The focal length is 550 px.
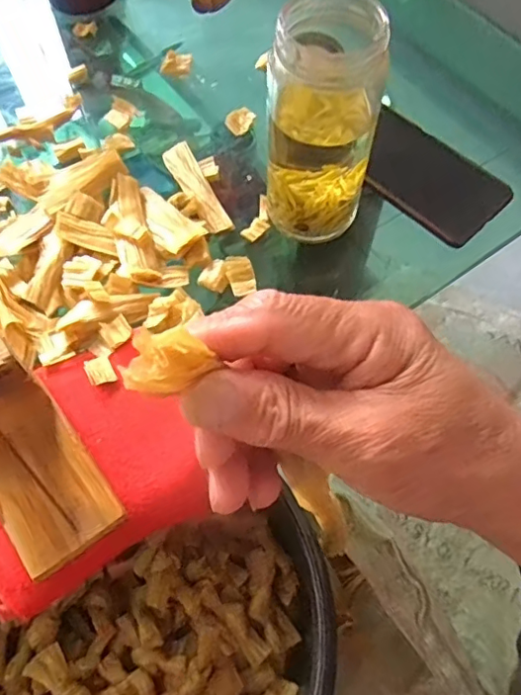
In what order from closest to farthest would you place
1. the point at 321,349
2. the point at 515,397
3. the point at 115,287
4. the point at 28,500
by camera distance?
the point at 321,349
the point at 28,500
the point at 115,287
the point at 515,397

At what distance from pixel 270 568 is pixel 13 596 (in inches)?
7.70

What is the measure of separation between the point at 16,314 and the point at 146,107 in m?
0.559

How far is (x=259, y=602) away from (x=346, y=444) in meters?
0.318

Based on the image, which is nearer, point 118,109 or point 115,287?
point 115,287

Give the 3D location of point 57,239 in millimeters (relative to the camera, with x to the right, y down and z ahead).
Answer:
(-147, -78, 406)

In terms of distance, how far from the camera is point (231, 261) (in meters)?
0.410

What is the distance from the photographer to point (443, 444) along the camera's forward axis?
0.578ft

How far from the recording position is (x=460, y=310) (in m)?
0.799

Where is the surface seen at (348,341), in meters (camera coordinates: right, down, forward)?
(0.028, -0.002, 0.180)

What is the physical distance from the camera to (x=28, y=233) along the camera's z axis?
0.417 metres

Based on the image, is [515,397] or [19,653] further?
[515,397]

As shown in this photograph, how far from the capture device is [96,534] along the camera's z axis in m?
0.313

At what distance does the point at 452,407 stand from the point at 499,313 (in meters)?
0.675

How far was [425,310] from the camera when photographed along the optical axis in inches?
31.85

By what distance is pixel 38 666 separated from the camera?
0.392 meters

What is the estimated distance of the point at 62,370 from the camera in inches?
14.83

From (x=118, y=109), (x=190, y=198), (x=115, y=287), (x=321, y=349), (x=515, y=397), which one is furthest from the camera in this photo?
(x=515, y=397)

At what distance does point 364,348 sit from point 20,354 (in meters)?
0.276

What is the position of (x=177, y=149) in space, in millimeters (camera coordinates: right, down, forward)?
(-68, -163, 465)

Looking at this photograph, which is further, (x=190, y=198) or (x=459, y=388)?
(x=190, y=198)

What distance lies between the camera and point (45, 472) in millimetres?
331

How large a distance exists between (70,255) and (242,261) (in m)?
0.125
